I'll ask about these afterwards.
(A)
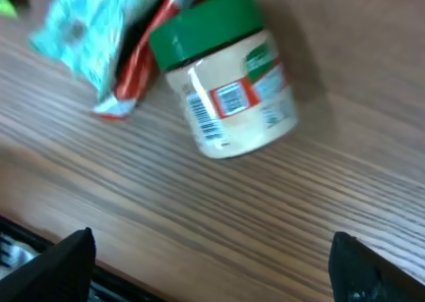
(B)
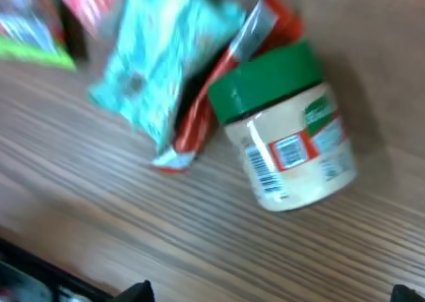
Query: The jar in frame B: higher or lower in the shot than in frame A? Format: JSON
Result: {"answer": "lower"}
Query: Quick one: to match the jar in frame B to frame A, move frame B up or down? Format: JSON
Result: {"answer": "up"}
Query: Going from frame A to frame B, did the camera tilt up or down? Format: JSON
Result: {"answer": "up"}
